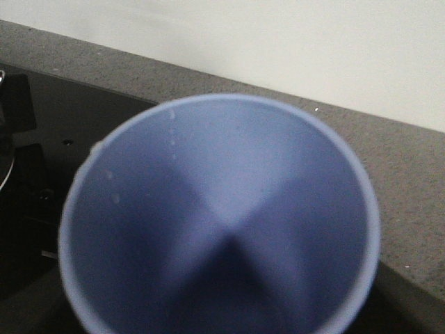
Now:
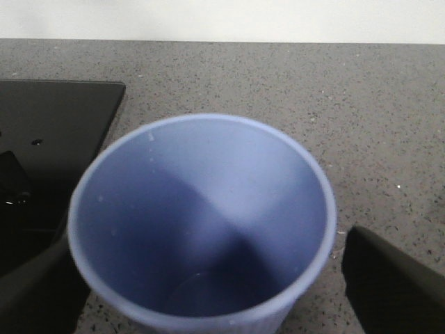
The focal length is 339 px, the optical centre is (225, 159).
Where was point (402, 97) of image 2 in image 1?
[418, 178]
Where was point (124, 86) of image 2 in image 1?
hidden
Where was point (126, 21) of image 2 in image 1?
[171, 46]
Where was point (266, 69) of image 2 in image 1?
hidden
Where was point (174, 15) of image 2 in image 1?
[218, 51]
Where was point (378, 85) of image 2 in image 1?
[397, 162]
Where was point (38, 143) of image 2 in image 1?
[68, 143]
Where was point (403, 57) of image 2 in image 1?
[422, 140]
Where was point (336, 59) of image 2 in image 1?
[360, 127]
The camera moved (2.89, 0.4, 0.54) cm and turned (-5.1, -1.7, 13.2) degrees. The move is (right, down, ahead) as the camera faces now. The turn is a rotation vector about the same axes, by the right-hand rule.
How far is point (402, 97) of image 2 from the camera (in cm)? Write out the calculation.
Match in image 1: (418, 178)
Lens distortion: small
With the camera's turn undone = (418, 178) rotated by (5.1, 1.7, -13.2) degrees = (428, 101)
Shift in x = 428 - 402 = 26 px
Pixels from centre = 428 - 225 = 203 px
Depth = (focal length * move right - pixels from centre * move ahead) / shift = (339 * 2.89 - 203 * 0.54) / 26 = (979.71 - 109.62) / 26 = 870.09 / 26 = 33.5 cm
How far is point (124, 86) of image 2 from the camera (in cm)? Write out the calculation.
Match in image 1: hidden, so can't triangulate
Depth by eye ≈ 34.1 cm
